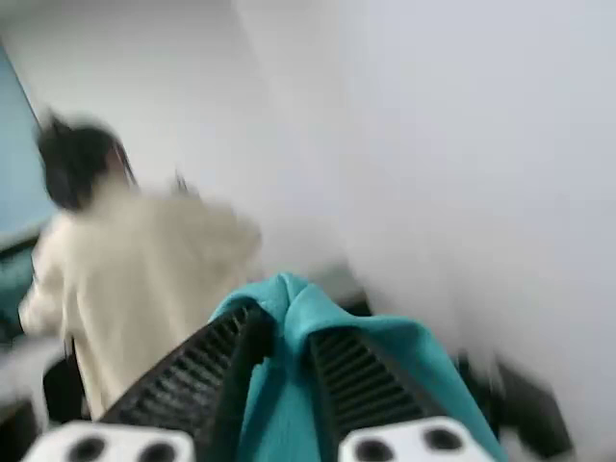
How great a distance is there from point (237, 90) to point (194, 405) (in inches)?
73.58

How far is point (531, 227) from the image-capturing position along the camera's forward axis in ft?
3.110

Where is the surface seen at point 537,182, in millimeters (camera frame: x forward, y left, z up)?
(882, -471, 86)

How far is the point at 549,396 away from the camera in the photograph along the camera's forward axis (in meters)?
1.131

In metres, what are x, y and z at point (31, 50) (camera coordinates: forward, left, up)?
(1.785, 1.107, 0.712)

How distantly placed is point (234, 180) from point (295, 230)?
1.143 feet

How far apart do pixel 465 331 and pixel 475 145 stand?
0.665 m

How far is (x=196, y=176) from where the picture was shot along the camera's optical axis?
1906mm

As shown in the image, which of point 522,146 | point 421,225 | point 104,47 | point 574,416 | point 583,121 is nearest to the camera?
point 583,121

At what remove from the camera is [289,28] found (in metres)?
1.664

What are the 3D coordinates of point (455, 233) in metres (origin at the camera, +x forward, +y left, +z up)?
(1.233, -0.431, -0.023)

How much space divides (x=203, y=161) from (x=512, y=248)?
1304 mm

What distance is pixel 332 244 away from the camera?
1982mm

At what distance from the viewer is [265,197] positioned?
76.17 inches

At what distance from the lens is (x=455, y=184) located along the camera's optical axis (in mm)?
1143

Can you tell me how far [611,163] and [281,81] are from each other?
1.416 metres

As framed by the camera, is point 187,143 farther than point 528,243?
Yes

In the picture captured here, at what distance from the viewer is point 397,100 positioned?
123.3 centimetres

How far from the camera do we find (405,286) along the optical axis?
167.0 centimetres

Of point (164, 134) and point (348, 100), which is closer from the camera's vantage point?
point (348, 100)

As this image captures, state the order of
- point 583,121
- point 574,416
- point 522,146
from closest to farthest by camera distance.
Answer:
point 583,121 → point 522,146 → point 574,416

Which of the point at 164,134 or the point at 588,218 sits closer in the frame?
the point at 588,218

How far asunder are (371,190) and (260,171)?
546 millimetres
